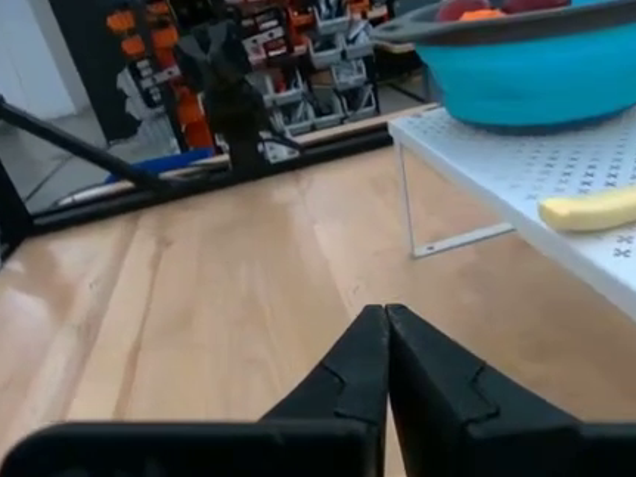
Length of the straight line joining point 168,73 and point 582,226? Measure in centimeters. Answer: 48.0 cm
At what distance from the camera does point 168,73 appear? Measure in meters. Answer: 0.545 m
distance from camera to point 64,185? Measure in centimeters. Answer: 351.4 cm
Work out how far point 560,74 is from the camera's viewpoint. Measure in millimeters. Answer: 278 mm
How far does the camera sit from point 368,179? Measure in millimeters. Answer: 680 mm
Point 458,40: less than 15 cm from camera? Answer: no
